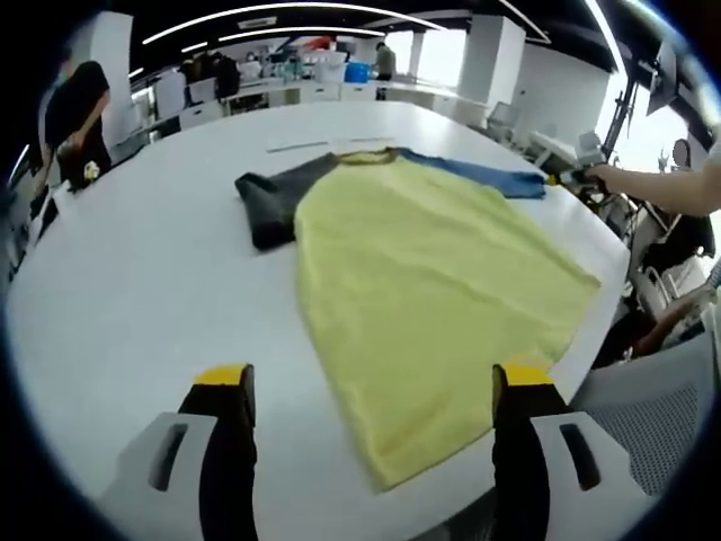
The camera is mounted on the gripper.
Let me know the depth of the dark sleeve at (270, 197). From the look of it, the dark sleeve at (270, 197) is 27.5cm from the camera.
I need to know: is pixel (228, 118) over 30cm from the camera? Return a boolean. true
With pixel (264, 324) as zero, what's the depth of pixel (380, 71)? The range offset of pixel (380, 71) beyond pixel (264, 324) is 264.7cm.
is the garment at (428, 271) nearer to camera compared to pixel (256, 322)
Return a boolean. false
